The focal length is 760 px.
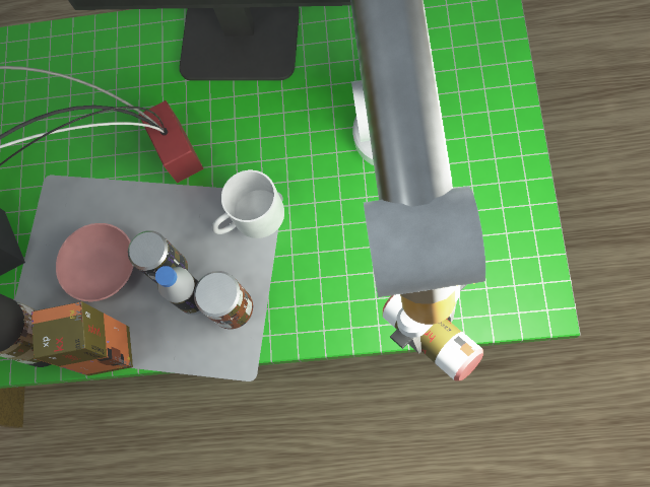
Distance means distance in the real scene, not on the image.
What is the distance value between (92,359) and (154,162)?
1.297 ft

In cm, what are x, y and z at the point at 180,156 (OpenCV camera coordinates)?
(-24.7, -14.8, 129.1)

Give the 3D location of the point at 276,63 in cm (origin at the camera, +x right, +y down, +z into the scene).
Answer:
(-8.9, -33.4, 140.4)

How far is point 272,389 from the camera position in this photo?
185.5 cm

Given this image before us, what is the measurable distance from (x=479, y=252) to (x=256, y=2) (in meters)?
0.776

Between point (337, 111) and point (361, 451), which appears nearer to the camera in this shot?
point (337, 111)

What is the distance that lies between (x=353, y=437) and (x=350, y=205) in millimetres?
716

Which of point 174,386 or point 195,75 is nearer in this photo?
point 195,75

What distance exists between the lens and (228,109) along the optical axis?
1.399m

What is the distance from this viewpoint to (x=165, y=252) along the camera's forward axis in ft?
3.931

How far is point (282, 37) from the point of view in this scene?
1.419 metres

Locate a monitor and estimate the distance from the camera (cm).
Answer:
(231,36), 143.3 cm

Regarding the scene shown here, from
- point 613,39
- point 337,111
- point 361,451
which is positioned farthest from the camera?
point 613,39

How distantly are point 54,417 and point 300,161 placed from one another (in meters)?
1.018

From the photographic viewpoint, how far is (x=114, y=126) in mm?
1415

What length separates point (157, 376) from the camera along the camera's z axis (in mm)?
1896

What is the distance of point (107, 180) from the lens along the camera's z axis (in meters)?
1.383

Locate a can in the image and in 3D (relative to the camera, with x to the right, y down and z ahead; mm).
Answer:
[153,254], at (-271, 17, 1198)

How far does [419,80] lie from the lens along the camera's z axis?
29.77 inches

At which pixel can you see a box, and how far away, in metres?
(80, 339), 1.092 metres
